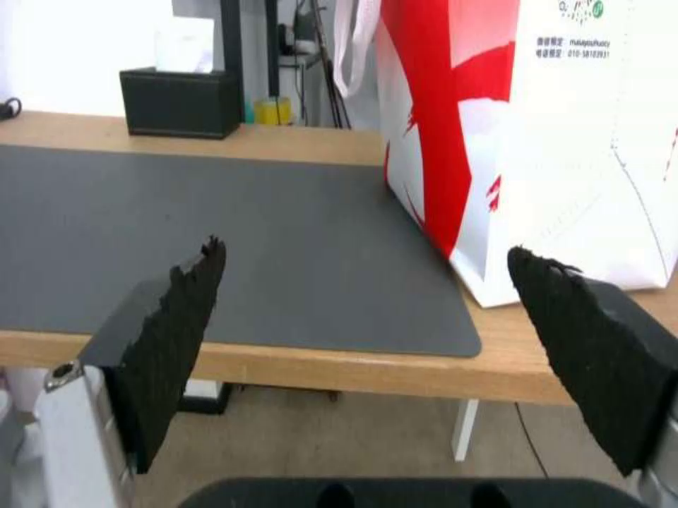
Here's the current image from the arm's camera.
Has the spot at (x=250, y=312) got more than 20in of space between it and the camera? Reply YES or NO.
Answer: NO
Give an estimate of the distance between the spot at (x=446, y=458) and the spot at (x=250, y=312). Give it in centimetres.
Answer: Roughly 110cm in a straight line.
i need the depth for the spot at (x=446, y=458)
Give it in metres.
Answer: About 1.18m from the camera.
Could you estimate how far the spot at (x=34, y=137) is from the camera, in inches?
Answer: The depth is 26in.
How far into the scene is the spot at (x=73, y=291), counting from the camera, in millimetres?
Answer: About 300mm.
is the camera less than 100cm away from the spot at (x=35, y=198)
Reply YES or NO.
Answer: YES
